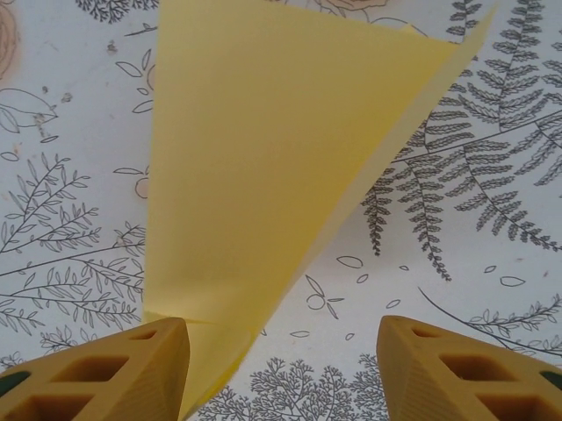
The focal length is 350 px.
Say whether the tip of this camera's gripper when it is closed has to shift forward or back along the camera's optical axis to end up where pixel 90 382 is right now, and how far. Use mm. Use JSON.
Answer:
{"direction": "back", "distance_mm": 32}

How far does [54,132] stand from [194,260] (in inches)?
2.93

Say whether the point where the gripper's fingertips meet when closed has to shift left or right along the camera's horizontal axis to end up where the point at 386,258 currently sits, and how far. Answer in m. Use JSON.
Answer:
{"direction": "right", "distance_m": 0.039}

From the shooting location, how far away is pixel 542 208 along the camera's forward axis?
0.401ft

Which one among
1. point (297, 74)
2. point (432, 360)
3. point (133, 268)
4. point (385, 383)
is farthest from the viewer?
point (133, 268)

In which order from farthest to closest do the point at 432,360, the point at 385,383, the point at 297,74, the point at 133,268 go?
the point at 133,268 > the point at 297,74 > the point at 385,383 > the point at 432,360

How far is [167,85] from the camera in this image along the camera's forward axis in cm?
12.6

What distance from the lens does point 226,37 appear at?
0.120 m

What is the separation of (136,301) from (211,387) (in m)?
0.048

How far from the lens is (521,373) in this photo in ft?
0.209

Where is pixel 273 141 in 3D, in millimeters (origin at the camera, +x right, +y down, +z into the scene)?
(-3, -24, 124)

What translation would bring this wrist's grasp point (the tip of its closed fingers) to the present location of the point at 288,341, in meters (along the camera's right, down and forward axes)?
(0.002, 0.019, 0.046)

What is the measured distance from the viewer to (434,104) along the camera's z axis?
120 millimetres

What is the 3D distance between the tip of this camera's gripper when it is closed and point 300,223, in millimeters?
46

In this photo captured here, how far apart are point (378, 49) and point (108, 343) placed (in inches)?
4.63

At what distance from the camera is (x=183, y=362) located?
9.2cm

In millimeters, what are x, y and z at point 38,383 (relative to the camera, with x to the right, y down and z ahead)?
(-44, 31, 62)

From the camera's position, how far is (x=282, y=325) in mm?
138

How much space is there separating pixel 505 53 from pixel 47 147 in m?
0.171

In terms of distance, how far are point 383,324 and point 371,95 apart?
7.5 cm

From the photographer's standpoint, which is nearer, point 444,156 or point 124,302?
point 444,156

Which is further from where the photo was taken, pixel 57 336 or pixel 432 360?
pixel 57 336

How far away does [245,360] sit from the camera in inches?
5.60

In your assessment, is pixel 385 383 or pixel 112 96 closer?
pixel 385 383

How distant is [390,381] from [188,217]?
8.8 centimetres

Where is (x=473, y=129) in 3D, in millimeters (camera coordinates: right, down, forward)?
(67, -28, 120)

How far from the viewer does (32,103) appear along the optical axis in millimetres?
133
